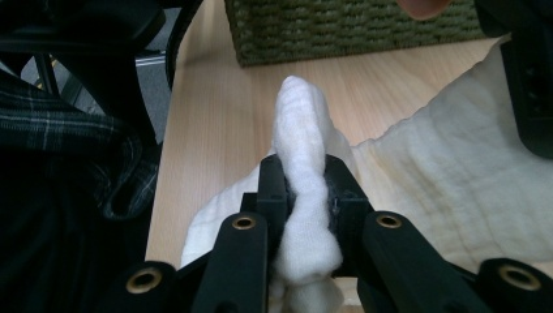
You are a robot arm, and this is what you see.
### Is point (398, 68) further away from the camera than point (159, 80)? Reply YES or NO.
NO

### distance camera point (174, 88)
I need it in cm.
~29.7 centimetres

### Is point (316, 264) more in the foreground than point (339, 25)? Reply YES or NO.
YES

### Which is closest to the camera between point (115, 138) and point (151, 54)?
point (115, 138)

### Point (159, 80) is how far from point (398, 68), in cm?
~117.0 centimetres

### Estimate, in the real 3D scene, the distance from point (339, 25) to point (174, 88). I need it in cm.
~17.9 centimetres

